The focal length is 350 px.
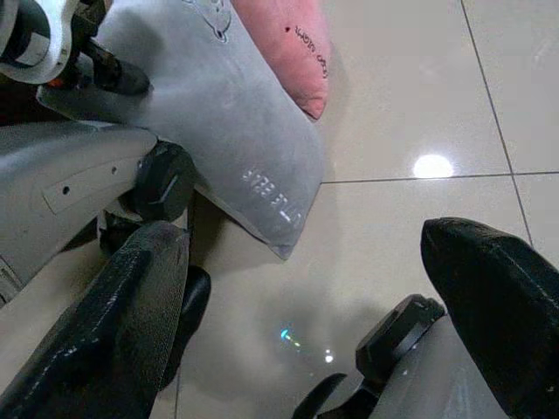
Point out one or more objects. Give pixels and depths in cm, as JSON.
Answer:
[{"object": "pillow", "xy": [254, 148], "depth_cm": 45.1}]

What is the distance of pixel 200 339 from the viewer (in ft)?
1.944

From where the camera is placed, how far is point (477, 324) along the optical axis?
0.079 meters

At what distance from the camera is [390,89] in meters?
0.675

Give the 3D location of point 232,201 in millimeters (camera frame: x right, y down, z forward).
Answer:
(-64, -8, 491)

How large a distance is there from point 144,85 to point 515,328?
0.339 meters

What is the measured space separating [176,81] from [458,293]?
33.5 cm

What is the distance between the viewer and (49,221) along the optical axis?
238 mm

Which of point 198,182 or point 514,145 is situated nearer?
point 198,182

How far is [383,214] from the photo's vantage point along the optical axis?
0.604 meters

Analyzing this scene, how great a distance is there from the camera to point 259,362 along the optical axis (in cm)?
57.0

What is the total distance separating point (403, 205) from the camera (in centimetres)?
60.3

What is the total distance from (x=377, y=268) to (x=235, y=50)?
39.3 centimetres

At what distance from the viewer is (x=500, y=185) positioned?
0.590 meters

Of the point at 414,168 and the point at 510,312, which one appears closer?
the point at 510,312

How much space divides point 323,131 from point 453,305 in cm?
59.2

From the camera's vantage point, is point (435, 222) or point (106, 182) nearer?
point (435, 222)

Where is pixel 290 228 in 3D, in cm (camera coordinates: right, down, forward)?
(1.8, 3.5, 58.3)
